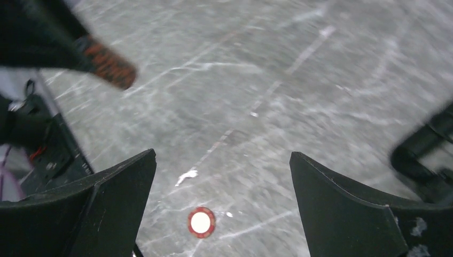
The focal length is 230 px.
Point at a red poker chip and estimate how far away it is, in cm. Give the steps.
Location: (202, 218)
Opposite edges: (187, 222), (215, 222)
Size in pixels = 215 - 187 = 28 px
Physical size ≈ 3.9 cm
Distance from the camera = focal length · physical size / size in pixels = 230 · 3.9 / 28 = 32.0 cm
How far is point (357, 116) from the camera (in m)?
0.30
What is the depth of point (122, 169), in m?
0.11
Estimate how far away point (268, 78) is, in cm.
34.9
